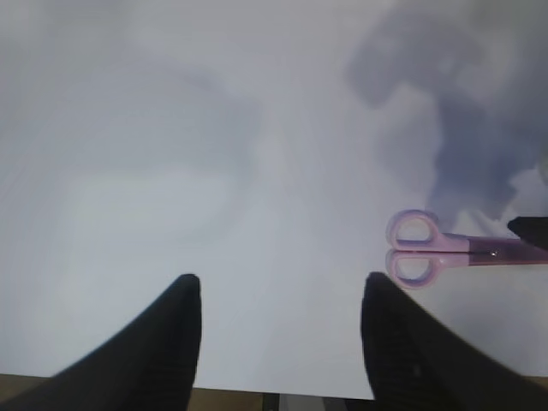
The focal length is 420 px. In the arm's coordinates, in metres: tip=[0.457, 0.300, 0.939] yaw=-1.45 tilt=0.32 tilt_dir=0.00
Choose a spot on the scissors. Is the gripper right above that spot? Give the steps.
Scissors: pixel (443, 250)
Spot straight below the gripper: (269, 228)
Gap right in the picture ≈ 0.124 m
Gap up in the picture ≈ -0.015 m
Picture right, in the arm's axes = (cos(yaw), sin(yaw)) = (cos(-1.45), sin(-1.45)) = (0.121, -0.993)
Picture up, in the arm's axes = (-sin(yaw), cos(yaw)) = (0.993, 0.121)
Move = gap right × picture right + gap up × picture up = 0.124 × (0.121, -0.993) + (-0.015) × (0.993, 0.121) = (0.000, -0.125) m
Goal = tip + move = (0.457, 0.300) + (0.000, -0.125) = (0.457, 0.175) m
Distance to move = √(0.000² + (-0.125)²) = 0.125 m
Lined up (within 0.02 m)? 0.125 ≥ 0.02, so no
